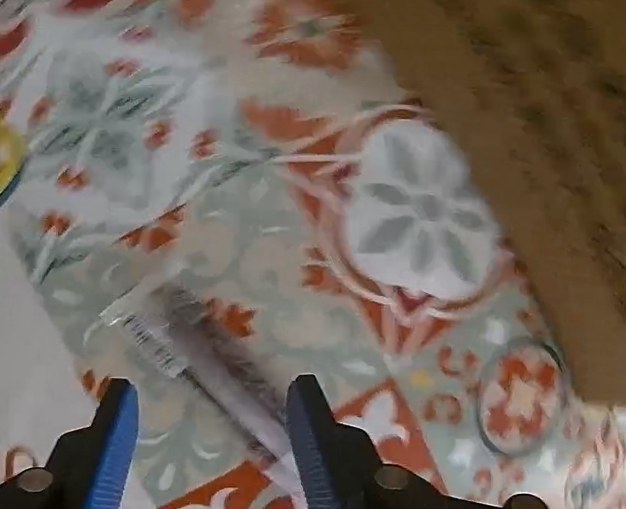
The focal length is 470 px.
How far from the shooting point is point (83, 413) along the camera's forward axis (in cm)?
14.2

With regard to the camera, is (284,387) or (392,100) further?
(392,100)

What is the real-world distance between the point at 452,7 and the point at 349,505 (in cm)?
15.1

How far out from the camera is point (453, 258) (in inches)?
7.34

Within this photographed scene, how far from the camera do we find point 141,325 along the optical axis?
6.01 inches

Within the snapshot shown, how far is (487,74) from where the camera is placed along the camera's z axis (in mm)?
148

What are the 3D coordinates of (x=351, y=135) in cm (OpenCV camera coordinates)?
(1.7, -4.7, 18.4)

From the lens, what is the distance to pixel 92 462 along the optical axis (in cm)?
7.8

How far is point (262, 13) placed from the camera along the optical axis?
18.7cm

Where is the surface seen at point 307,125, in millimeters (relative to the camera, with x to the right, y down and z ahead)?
(-1, -51, 180)

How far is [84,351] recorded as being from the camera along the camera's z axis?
0.15 metres

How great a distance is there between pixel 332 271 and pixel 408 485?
100 mm

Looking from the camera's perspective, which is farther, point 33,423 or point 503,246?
point 503,246

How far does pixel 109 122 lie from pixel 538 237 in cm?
17.2

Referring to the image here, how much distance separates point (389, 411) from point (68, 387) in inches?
4.63

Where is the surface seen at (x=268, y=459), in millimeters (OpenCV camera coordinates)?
(-13, 73, 156)

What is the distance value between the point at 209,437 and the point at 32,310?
7.8 cm

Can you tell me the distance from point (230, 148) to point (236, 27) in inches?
2.30

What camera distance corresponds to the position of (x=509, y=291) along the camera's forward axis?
0.627 feet

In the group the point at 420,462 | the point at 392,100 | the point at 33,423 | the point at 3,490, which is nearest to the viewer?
the point at 3,490

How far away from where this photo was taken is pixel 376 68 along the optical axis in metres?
0.19

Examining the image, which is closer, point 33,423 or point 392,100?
point 33,423

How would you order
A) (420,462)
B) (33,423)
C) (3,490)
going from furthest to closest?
1. (420,462)
2. (33,423)
3. (3,490)
